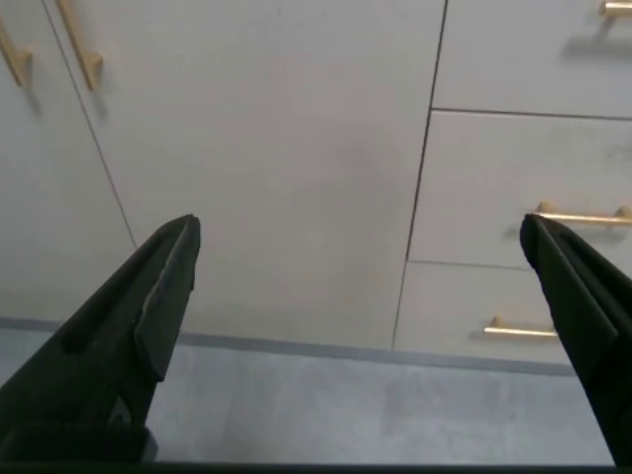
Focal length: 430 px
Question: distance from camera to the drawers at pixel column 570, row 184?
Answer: around 489 millimeters

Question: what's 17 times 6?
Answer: it's 102

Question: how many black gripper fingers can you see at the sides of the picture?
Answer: there are two of them, one on each side.

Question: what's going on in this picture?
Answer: a gripper with two black fingers is facing white cabinets and drawers with gold handles, above a grey floor.

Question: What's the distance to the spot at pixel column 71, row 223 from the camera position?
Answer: around 652 millimeters

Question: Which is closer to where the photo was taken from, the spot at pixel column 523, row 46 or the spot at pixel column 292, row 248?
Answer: the spot at pixel column 523, row 46

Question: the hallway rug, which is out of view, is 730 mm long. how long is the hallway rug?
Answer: 730 mm

